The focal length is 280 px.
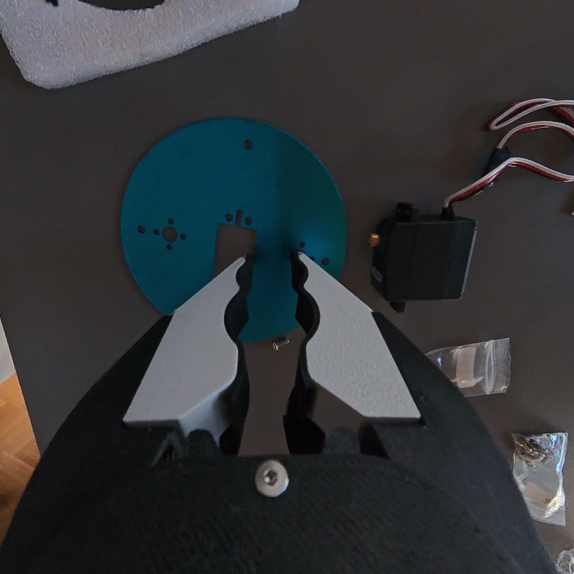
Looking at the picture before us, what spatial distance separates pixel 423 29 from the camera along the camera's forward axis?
0.390 ft

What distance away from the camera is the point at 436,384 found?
7.4 cm

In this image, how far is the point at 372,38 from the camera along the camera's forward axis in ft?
0.391

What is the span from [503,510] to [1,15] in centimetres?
21.1

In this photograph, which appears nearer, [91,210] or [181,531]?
[181,531]

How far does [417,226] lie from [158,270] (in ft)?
0.441

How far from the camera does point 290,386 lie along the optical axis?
18.7 centimetres

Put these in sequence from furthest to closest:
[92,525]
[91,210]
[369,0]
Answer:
[91,210] > [369,0] > [92,525]

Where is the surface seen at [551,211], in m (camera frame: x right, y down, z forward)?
(0.136, -0.039, 0.150)

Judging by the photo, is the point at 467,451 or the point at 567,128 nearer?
the point at 467,451

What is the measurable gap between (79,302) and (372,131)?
0.603ft

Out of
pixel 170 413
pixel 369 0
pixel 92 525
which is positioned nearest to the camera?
pixel 92 525

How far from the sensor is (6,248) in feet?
0.480

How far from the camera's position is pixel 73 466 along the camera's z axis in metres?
0.054

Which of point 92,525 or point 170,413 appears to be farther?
point 170,413

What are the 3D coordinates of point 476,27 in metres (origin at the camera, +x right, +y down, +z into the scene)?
(0.079, -0.109, 0.119)

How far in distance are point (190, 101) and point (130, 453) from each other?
138 mm

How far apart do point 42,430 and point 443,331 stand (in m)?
0.280

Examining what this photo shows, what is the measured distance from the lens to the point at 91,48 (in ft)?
0.351

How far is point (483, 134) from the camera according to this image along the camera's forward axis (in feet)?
0.443

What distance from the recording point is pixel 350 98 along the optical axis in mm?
127

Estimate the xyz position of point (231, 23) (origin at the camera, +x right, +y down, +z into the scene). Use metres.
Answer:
(-0.022, -0.105, 0.109)

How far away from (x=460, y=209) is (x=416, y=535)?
5.77 inches
